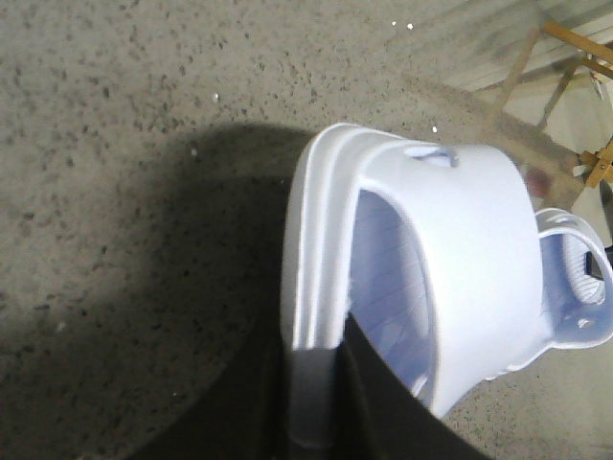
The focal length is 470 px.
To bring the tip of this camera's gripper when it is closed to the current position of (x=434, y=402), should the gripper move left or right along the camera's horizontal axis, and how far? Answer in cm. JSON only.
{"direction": "right", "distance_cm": 3.7}

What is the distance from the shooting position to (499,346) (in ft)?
0.519

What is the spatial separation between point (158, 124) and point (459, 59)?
1.113ft

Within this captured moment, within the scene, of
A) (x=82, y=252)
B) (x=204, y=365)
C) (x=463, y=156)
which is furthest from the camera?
(x=463, y=156)

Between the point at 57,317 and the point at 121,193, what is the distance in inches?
1.49

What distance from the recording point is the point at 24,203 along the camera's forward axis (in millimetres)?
116

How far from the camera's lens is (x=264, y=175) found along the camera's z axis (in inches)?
7.35

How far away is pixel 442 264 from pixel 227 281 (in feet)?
0.232

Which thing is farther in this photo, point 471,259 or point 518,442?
point 518,442

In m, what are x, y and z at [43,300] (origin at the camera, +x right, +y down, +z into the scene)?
(-0.064, 0.022, 0.116)

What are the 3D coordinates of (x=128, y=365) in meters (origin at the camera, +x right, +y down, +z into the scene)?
(-0.048, 0.042, 0.128)

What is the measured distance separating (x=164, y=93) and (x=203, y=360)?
0.285 feet

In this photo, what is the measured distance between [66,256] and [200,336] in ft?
0.156

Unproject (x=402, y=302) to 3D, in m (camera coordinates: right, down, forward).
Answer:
(0.034, 0.033, 0.169)

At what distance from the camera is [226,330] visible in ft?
0.512

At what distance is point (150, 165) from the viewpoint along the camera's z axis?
0.147 meters

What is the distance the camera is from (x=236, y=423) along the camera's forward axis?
0.068 m

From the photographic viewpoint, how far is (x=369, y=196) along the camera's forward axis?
0.167 m

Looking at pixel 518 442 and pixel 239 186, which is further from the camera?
pixel 518 442

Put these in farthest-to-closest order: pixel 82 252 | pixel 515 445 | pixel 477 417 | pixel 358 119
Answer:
pixel 515 445, pixel 477 417, pixel 358 119, pixel 82 252

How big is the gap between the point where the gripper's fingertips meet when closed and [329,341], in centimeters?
2.2

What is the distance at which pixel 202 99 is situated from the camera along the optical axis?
0.555ft

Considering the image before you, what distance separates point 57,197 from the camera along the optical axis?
0.123 m

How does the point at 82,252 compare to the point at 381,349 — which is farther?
the point at 381,349

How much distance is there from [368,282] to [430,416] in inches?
3.71

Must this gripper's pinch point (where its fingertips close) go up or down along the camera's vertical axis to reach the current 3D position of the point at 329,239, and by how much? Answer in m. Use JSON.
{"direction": "up", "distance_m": 0.027}

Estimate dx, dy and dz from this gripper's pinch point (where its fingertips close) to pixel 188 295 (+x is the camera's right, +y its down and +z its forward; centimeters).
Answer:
(-3.7, -0.7, 3.1)
